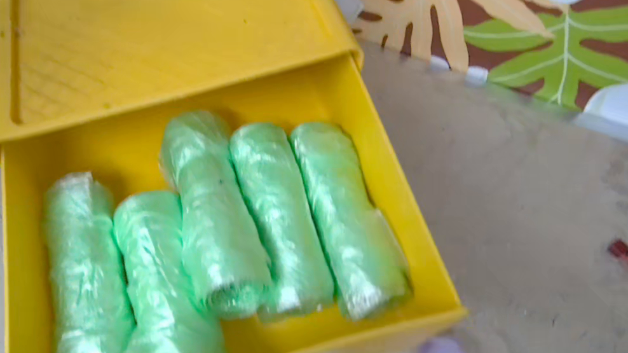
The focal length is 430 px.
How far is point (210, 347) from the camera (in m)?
0.198
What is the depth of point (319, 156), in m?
0.234
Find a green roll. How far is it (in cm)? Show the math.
Location: (260, 151)
Edge pixels: (264, 123), (299, 314)
Size in pixels = √((299 - 264)² + (314 - 123)²) = 194 px
Physical size ≈ 10.0 cm
Distance from the camera = focal length · physical size / size in pixels = 430 · 10.0 / 194 = 22.2 cm
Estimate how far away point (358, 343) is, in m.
0.166
